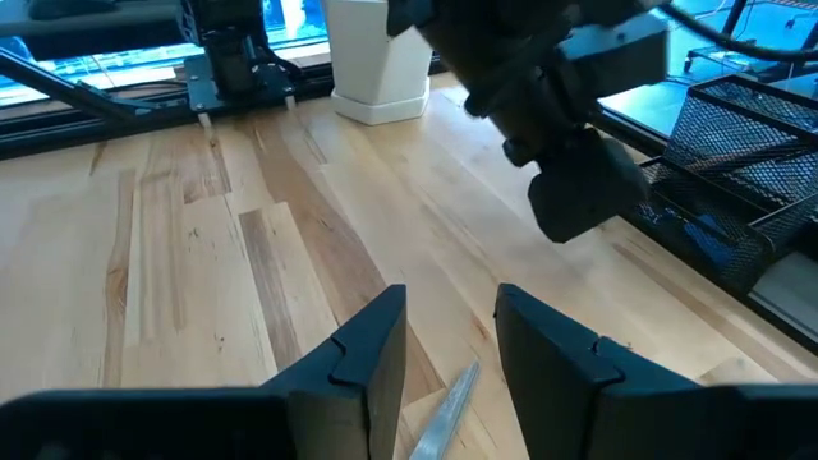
Tell me how far the end effector's fingertips are from the scissor blade near column 440, row 415. [inches] Answer: 5.8in
